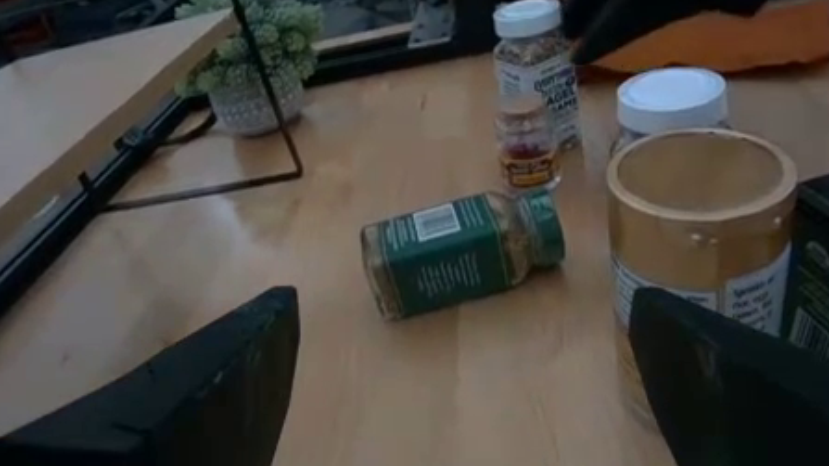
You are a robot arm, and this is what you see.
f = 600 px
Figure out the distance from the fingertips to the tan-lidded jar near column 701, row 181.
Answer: 5.7 inches
